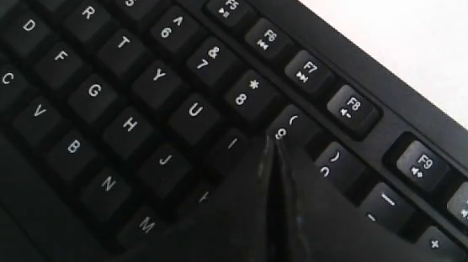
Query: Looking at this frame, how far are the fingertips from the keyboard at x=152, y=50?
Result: 0.069m.
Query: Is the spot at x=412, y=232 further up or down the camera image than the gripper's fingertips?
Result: Down.
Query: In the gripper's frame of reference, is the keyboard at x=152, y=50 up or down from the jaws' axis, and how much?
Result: 0.028m up.
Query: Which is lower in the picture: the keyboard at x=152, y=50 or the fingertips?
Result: The fingertips.
